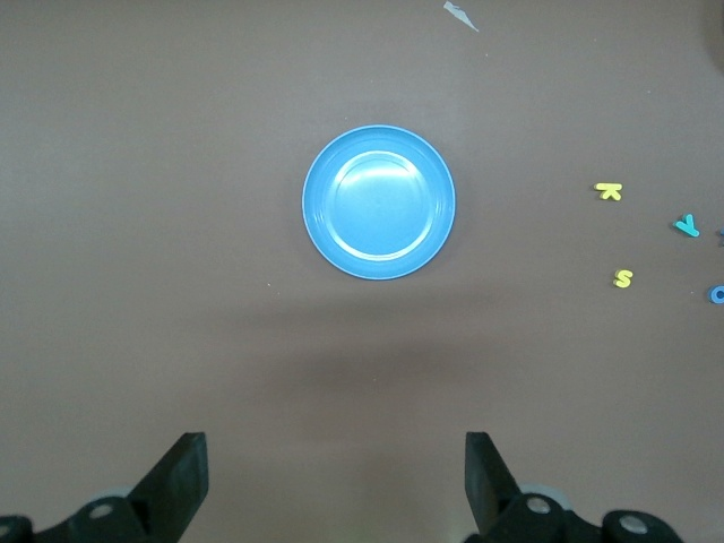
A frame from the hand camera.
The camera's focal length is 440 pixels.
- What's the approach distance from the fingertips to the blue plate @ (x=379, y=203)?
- approx. 16.9 in
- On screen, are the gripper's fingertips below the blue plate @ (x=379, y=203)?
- yes
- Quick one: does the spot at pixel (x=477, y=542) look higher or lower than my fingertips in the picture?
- lower
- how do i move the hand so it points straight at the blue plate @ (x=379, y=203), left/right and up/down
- right: 1.1 in, up: 4.8 in
